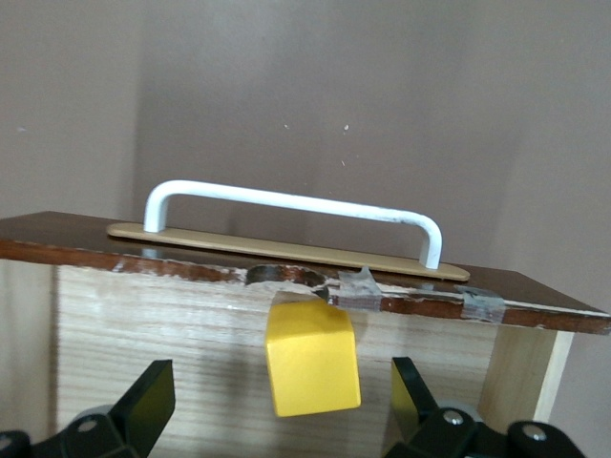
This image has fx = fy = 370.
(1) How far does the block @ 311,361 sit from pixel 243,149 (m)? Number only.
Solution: 0.211
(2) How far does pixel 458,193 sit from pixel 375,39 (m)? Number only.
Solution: 0.161
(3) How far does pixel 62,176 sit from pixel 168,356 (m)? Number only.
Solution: 0.207
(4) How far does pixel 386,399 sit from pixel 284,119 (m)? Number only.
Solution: 0.244
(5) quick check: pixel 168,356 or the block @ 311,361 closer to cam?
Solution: block @ 311,361
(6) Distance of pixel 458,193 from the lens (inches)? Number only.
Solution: 14.1
